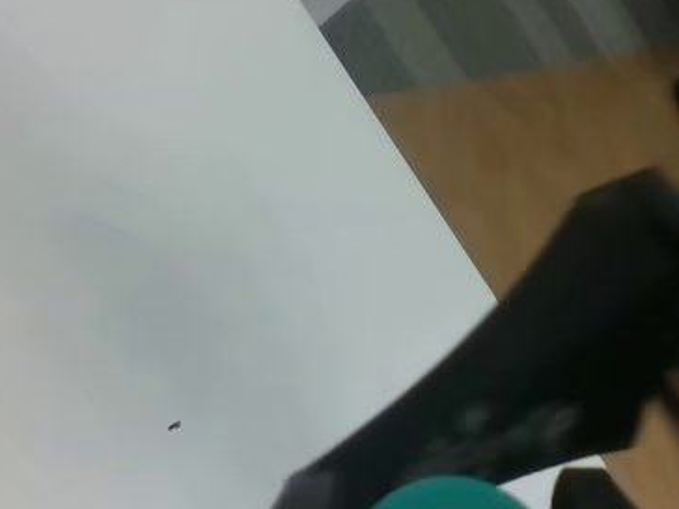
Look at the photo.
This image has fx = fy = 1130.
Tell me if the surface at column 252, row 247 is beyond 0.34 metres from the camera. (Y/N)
Y
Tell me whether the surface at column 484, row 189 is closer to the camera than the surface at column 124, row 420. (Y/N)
N
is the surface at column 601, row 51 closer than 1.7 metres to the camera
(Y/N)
N
